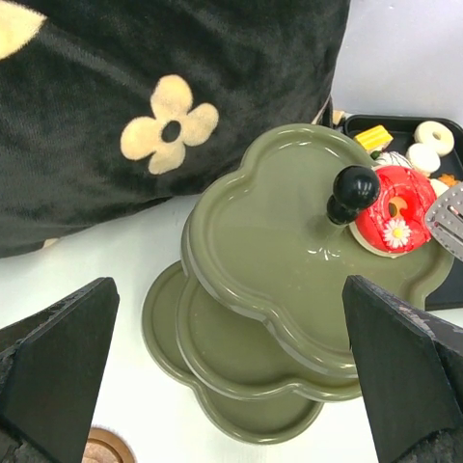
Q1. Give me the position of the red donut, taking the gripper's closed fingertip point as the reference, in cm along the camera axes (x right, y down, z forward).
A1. (11.1, -2.1, 14.5)

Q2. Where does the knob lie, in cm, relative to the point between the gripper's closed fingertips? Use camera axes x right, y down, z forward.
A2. (7.5, -4.2, 10.5)

